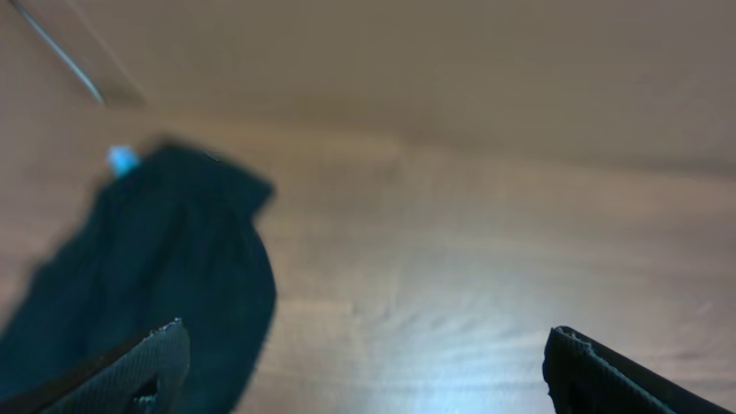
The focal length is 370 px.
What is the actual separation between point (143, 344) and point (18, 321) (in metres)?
0.442

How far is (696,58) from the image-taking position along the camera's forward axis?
0.368 m

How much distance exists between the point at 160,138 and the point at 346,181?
10.67 inches

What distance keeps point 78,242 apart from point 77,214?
4.7cm

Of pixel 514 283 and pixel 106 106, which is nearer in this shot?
pixel 514 283

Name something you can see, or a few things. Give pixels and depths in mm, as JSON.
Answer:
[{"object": "small blue scrap", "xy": [121, 159], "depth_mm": 490}]

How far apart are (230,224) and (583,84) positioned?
1.415ft

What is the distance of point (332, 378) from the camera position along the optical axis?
1.216 feet

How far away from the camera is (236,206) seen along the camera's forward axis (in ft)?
1.481

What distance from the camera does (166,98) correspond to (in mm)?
535

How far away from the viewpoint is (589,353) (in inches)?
3.06

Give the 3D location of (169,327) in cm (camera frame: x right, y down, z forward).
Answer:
(-4.7, 2.8, 8.8)

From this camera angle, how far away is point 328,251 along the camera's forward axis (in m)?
0.439

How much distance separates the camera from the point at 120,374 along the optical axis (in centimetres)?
7.0

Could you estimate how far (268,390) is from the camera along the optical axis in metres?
0.364

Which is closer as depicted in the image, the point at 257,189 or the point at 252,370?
the point at 252,370

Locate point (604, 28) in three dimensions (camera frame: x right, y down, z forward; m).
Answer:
(0.223, -0.170, 0.350)

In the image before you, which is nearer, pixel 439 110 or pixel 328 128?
pixel 439 110
